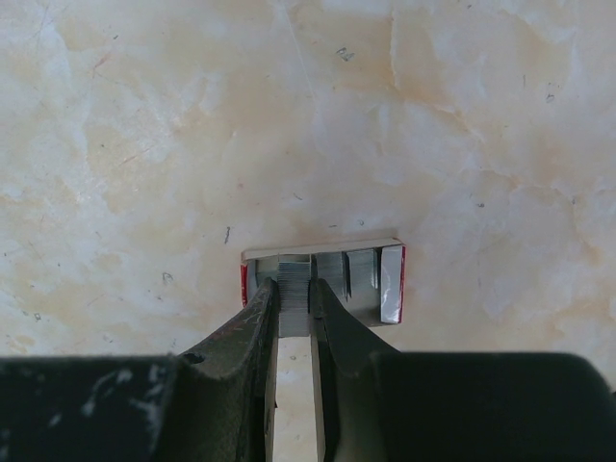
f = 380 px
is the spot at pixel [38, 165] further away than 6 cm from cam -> Yes
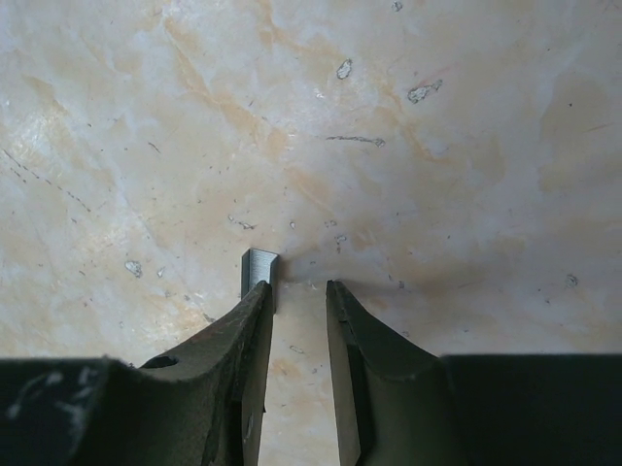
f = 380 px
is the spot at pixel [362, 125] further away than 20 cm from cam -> No
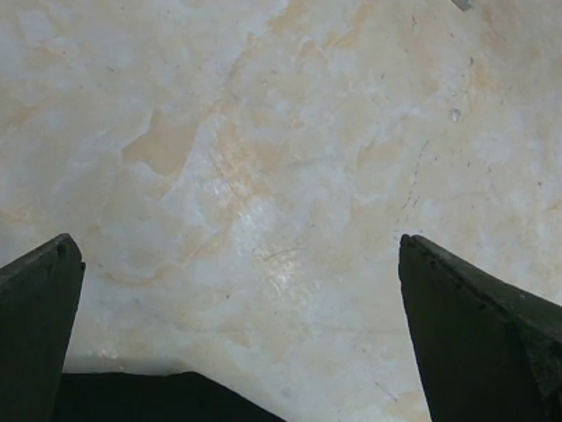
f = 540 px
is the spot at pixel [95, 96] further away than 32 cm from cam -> No
